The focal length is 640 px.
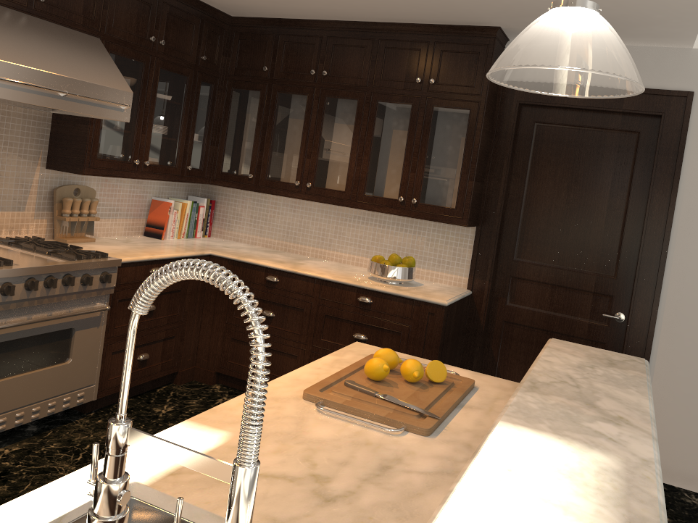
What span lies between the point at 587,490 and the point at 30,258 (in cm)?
299

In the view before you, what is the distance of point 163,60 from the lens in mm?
4064

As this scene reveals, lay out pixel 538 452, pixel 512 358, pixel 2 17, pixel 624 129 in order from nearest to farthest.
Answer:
pixel 538 452 < pixel 2 17 < pixel 624 129 < pixel 512 358

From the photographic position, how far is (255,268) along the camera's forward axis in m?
4.29

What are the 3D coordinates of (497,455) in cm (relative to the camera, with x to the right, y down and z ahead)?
(27, 35, 119)

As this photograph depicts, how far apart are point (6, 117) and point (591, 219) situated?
3.52 m

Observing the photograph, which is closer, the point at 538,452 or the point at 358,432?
the point at 538,452

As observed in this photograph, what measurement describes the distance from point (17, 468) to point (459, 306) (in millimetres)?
2563

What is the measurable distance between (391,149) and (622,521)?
3.37m

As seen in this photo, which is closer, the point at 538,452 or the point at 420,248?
the point at 538,452

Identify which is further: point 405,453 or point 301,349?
point 301,349

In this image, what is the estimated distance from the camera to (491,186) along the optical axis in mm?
4214

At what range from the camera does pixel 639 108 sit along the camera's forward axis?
3.82 metres

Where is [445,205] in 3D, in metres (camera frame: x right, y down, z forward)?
(0.61, -0.36, 4.06)

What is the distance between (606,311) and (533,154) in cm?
110

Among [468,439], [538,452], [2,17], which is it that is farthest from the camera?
[2,17]

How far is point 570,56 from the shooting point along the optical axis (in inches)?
45.9

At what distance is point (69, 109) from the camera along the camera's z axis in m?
3.13

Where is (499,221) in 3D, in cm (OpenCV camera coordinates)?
(100, -27, 422)

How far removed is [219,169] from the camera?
472cm

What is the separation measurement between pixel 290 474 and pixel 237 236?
12.4ft

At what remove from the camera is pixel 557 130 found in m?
4.11

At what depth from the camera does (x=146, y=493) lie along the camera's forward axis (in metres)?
1.28
